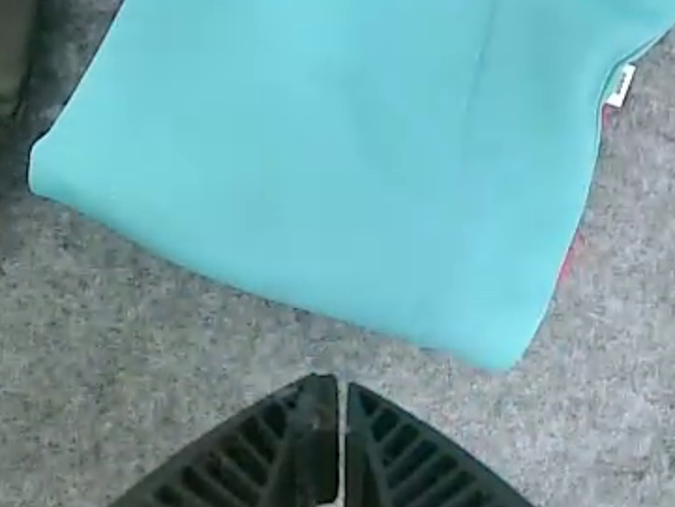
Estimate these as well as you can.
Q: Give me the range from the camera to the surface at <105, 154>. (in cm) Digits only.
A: 21.9
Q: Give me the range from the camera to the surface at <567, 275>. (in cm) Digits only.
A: 30.2
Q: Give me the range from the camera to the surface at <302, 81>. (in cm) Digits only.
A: 22.9
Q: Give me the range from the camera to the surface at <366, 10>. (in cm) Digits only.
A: 23.2
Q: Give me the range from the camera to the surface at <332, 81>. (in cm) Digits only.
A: 23.0
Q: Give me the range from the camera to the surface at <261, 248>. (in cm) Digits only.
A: 23.0
